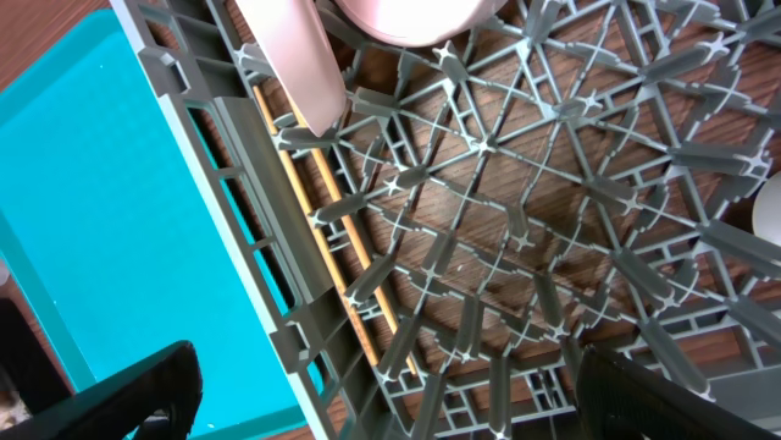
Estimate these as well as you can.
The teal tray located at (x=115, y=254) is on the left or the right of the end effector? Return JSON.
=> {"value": "left"}
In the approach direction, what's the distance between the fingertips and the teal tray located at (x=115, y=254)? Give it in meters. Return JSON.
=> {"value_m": 0.278}
